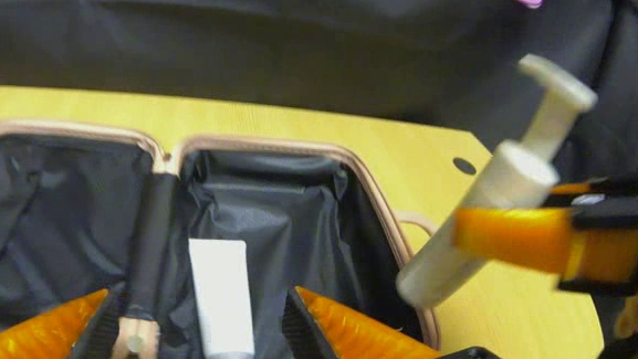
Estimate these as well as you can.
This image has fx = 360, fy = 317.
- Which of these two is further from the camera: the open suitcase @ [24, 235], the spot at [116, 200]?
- The spot at [116, 200] is further.
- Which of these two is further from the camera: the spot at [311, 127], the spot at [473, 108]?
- The spot at [473, 108] is further.
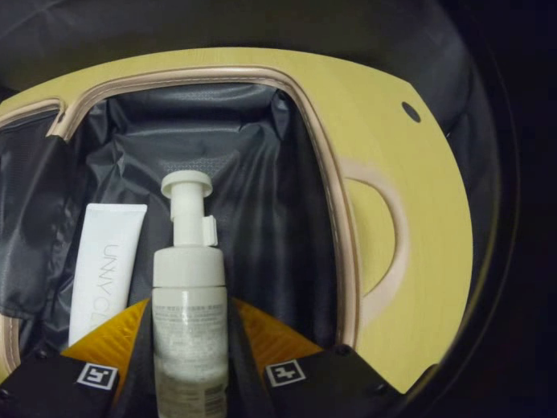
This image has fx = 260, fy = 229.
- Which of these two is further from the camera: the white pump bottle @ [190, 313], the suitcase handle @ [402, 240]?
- The suitcase handle is further.
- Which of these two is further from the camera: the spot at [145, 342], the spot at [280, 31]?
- The spot at [280, 31] is further.
